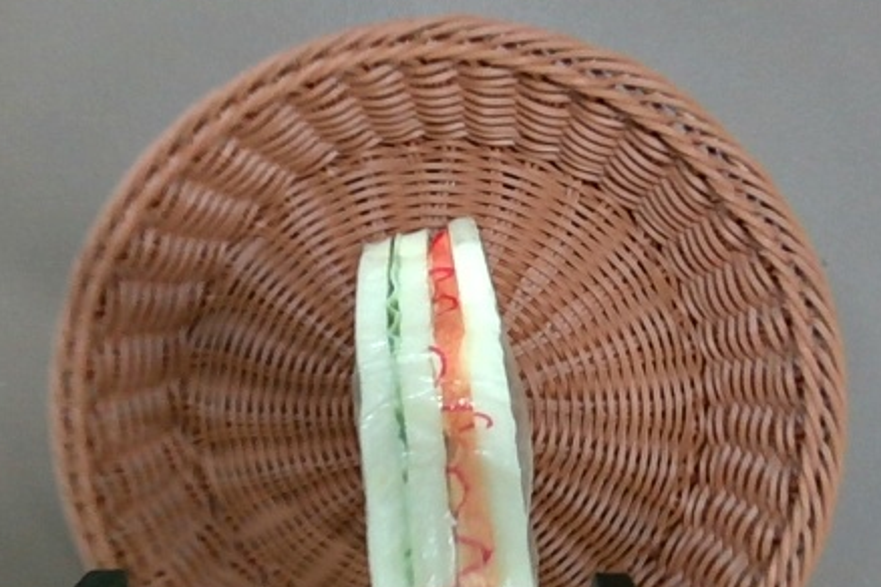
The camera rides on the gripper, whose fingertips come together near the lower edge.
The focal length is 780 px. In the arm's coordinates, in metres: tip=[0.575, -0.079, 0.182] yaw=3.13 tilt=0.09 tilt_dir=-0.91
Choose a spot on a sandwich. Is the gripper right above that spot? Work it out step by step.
Sandwich: at (443, 447)
Spot straight below the gripper: (395, 486)
Gap right in the picture ≈ 0.014 m
Gap up in the picture ≈ 0.011 m
Picture right, in the arm's axes = (cos(yaw), sin(yaw)) = (cos(3.13), sin(3.13)) = (-1.000, 0.012)
Picture up, in the arm's axes = (-sin(yaw), cos(yaw)) = (-0.012, -1.000)
Move = gap right × picture right + gap up × picture up = 0.014 × (-1.000, 0.012) + 0.011 × (-0.012, -1.000) = (-0.014, -0.011) m
New position = tip + move = (0.575, -0.079) + (-0.014, -0.011) = (0.561, -0.090) m
Distance to move = √((-0.014)² + (-0.011)²) = 0.018 m
Lined up (within 0.02 m)? 0.018 < 0.02, so yes
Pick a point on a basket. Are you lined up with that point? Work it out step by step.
Basket: at (680, 286)
Spot straight below the gripper: (395, 486)
Gap right in the picture ≈ 0.108 m
Gap up in the picture ≈ 0.055 m
Picture right, in the arm's axes = (cos(yaw), sin(yaw)) = (cos(3.13), sin(3.13)) = (-1.000, 0.012)
Picture up, in the arm's axes = (-sin(yaw), cos(yaw)) = (-0.012, -1.000)
Move = gap right × picture right + gap up × picture up = 0.108 × (-1.000, 0.012) + 0.055 × (-0.012, -1.000) = (-0.109, -0.054) m
New position = tip + move = (0.575, -0.079) + (-0.109, -0.054) = (0.466, -0.133) m
Distance to move = √((-0.109)² + (-0.054)²) = 0.122 m
Lined up (within 0.02 m)? 0.122 ≥ 0.02, so no
